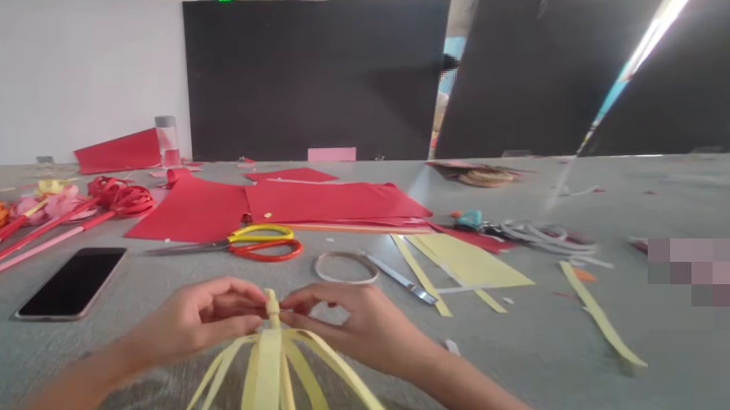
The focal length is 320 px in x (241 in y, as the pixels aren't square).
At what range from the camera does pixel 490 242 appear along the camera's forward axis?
62.1 centimetres

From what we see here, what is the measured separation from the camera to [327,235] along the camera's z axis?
556 mm

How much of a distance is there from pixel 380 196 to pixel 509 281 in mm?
301

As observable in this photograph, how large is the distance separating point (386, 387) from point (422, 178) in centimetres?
73.5

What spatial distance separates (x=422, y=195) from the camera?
2.673 feet

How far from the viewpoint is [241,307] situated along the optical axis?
26.5 cm

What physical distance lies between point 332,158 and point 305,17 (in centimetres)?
55.7

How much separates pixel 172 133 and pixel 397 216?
0.660 metres

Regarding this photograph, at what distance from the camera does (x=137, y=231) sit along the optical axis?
1.524ft

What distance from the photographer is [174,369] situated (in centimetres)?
26.3

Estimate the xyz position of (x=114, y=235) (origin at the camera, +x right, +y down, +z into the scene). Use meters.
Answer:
(-0.400, 0.072, 0.441)

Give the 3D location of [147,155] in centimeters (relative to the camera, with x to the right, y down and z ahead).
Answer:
(-61.9, -19.6, 80.6)

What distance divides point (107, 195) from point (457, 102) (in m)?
0.986

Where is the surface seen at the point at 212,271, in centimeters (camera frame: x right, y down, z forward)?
(-20.1, 12.4, 41.1)

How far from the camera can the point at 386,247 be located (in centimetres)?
54.8

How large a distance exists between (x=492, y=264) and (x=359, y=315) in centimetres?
33.8

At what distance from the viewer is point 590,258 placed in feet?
2.026

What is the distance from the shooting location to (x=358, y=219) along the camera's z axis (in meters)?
0.621
